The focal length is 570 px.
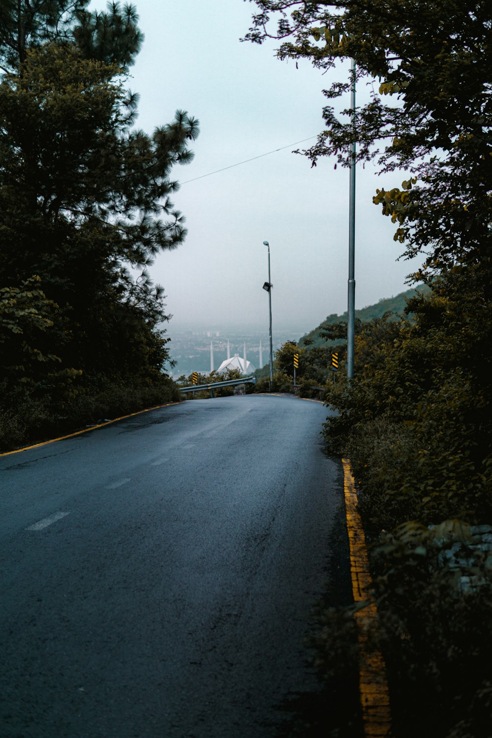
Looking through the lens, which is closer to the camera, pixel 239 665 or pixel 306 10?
pixel 239 665

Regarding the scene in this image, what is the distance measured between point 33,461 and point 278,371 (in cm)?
3990

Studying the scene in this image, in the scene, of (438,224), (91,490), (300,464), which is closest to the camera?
(438,224)

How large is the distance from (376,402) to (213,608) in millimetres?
7848

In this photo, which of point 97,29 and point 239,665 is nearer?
point 239,665

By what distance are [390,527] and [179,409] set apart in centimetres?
1534

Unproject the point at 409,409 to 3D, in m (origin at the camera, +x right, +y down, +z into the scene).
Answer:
(2.87, 0.71, 9.96)

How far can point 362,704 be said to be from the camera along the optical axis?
10.2 ft

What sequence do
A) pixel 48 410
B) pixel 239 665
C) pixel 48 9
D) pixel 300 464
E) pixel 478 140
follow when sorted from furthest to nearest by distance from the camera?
1. pixel 48 9
2. pixel 48 410
3. pixel 300 464
4. pixel 478 140
5. pixel 239 665

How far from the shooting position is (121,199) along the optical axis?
17578 millimetres

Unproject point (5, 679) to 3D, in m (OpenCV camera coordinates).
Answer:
(-1.42, 1.84, 3.35)

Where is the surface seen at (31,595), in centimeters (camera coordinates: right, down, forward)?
(-167, 176, 441)

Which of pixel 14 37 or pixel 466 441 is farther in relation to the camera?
pixel 14 37

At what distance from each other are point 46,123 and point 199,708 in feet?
52.4

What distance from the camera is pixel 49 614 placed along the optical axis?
411 centimetres

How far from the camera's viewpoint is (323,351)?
5756 cm

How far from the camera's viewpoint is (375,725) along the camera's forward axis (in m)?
2.93

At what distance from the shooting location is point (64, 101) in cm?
1527

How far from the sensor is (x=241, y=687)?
3.28 metres

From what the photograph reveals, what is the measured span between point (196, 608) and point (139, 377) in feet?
62.6

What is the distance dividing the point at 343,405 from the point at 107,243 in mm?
8454

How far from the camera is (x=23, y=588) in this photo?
14.9ft

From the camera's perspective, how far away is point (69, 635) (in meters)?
3.82
